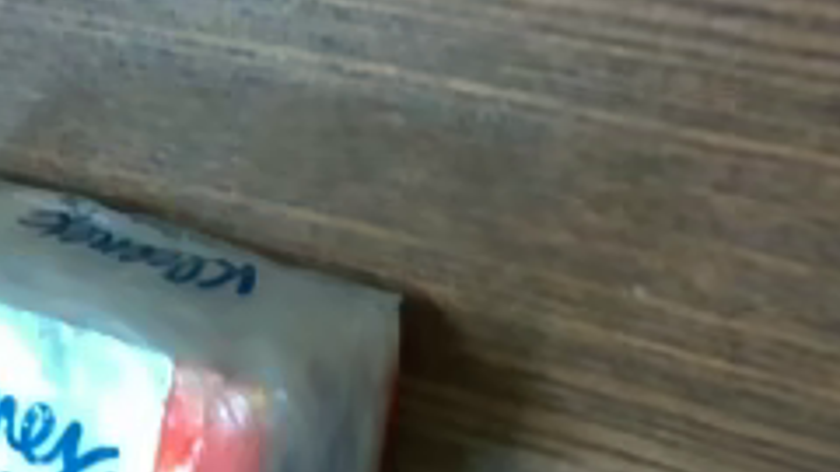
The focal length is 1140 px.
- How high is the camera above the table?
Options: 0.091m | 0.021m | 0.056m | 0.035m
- 0.091m
